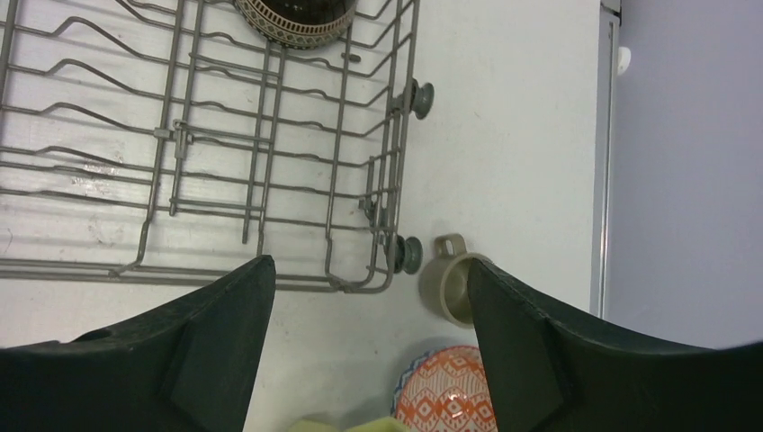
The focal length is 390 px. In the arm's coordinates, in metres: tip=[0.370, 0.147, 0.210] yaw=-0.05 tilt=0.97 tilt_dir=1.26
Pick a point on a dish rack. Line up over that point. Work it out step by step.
Dish rack: pixel (202, 144)
Spot straight below the gripper: (289, 247)
Offset right in the picture ~ -0.071 m
Offset up in the picture ~ 0.084 m
Picture right, in the arm's axes = (cos(yaw), sin(yaw)) = (cos(-0.05), sin(-0.05)) = (0.999, -0.050)
Picture up, in the arm's axes = (-sin(yaw), cos(yaw)) = (0.050, 0.999)
Move = offset right * picture right + offset up * picture up = -0.071 * (0.999, -0.050) + 0.084 * (0.050, 0.999) = (-0.067, 0.087) m
Goal = tip + move = (0.370, 0.147) + (-0.067, 0.087) = (0.303, 0.234) m
Length of the move = sqrt((-0.067)**2 + 0.087**2) = 0.110 m
Lined up already (within 0.02 m)? 0.110 >= 0.02, so no
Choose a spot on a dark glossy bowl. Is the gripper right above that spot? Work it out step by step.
Dark glossy bowl: pixel (300, 22)
Spot straight below the gripper: (289, 247)
Offset right in the picture ~ -0.001 m
Offset up in the picture ~ 0.179 m
Picture right, in the arm's axes = (cos(yaw), sin(yaw)) = (cos(-0.05), sin(-0.05)) = (0.999, -0.050)
Picture up, in the arm's axes = (-sin(yaw), cos(yaw)) = (0.050, 0.999)
Move = offset right * picture right + offset up * picture up = -0.001 * (0.999, -0.050) + 0.179 * (0.050, 0.999) = (0.008, 0.179) m
Goal = tip + move = (0.370, 0.147) + (0.008, 0.179) = (0.378, 0.326) m
Length of the move = sqrt(0.008**2 + 0.179**2) = 0.179 m
Lined up (within 0.02 m)? 0.179 >= 0.02, so no
